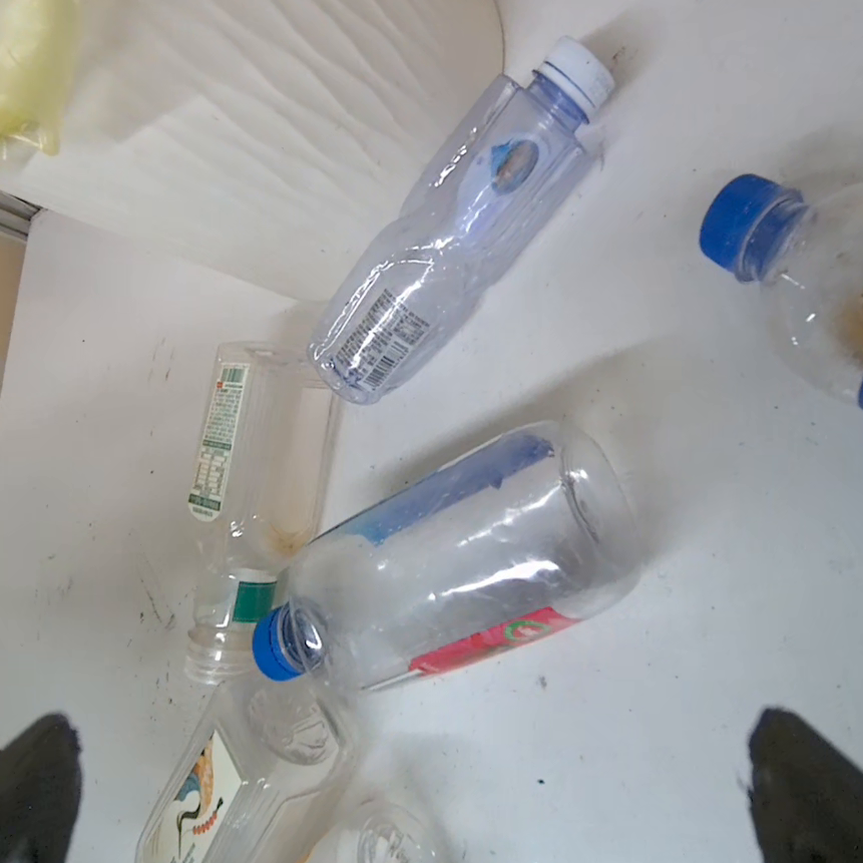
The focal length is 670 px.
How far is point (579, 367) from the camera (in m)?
0.293
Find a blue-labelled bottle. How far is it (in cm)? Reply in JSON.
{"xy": [509, 165], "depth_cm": 29.3}
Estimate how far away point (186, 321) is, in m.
0.515
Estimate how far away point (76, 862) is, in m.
0.435
